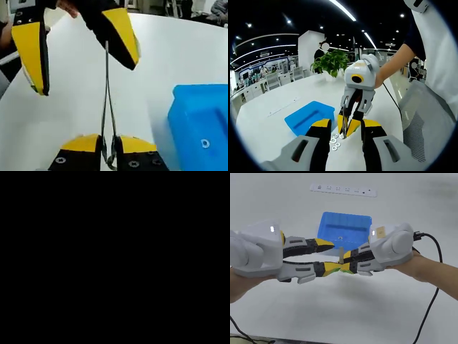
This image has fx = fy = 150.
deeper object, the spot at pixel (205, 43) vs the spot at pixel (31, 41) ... the spot at pixel (205, 43)
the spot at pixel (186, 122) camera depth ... 15.6 cm
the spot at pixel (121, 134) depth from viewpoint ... 19.1 cm
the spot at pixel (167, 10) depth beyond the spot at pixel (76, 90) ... 175.2 cm
